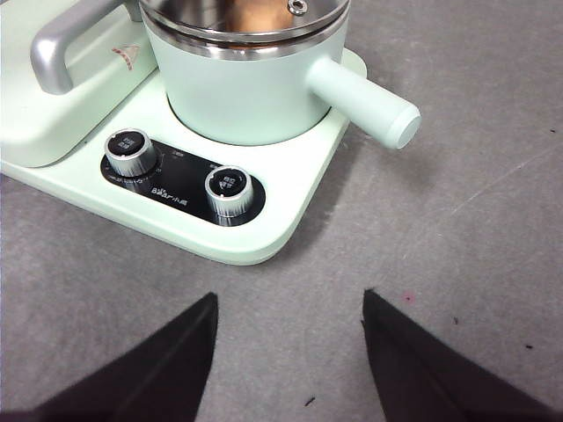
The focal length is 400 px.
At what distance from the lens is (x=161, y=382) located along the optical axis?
8.1 centimetres

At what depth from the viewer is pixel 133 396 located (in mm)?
71

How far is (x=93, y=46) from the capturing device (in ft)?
1.079

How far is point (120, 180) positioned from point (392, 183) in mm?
237

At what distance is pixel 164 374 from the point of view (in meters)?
0.083

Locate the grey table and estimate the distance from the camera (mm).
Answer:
[457,220], 351 mm

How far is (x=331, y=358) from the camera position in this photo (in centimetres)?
28.3

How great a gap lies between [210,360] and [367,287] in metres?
0.220

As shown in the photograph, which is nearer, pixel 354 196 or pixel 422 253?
pixel 422 253

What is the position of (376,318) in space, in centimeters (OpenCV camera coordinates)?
(2.3, 2.8, 10.3)

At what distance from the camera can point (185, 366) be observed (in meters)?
0.093

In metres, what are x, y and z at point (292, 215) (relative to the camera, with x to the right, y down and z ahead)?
(0.003, 0.005, 0.287)

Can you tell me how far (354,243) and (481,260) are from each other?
4.10 inches

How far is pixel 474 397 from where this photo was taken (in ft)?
0.226

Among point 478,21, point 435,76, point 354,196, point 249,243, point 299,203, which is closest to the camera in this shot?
point 249,243

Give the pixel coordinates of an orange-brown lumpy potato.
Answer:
(254, 13)

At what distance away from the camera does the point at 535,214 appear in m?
0.356

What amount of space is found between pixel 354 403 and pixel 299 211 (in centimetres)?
13.6
